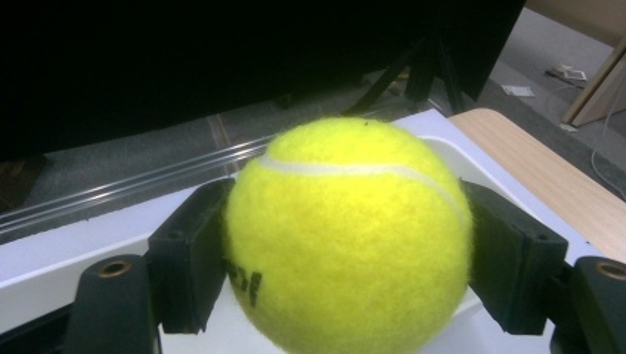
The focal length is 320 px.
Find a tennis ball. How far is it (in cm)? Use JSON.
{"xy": [347, 236], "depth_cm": 6.8}
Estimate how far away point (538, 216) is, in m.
0.282
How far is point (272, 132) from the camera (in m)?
1.355
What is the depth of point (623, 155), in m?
1.266
